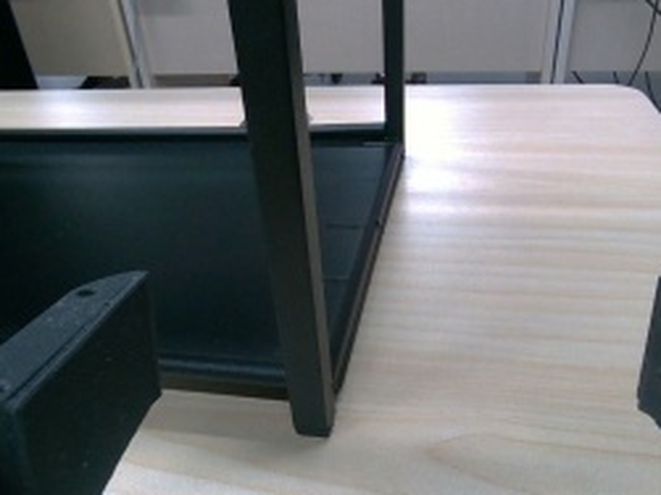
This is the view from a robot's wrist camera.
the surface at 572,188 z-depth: 19.2 cm.
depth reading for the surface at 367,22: 114.8 cm.
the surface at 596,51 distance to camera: 108.9 cm.
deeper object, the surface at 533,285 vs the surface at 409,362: The surface at 533,285.
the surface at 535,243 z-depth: 16.3 cm.
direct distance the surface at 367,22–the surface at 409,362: 112.9 cm.
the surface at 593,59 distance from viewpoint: 109.8 cm.
